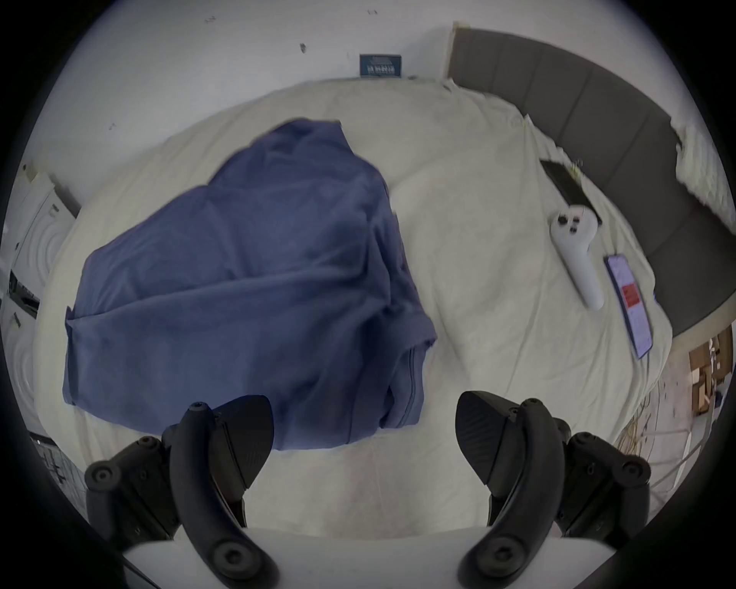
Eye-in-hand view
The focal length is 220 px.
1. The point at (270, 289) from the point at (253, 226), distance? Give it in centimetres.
Straight line: 8.0 cm.
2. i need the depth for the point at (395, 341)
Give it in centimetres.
I'd say 13.8 cm.
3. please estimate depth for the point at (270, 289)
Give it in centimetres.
16.1 cm from the camera.
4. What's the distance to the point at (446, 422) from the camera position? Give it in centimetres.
13.4 cm or so.
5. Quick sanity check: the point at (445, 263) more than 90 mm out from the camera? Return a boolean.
True
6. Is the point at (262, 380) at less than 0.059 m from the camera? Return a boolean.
False
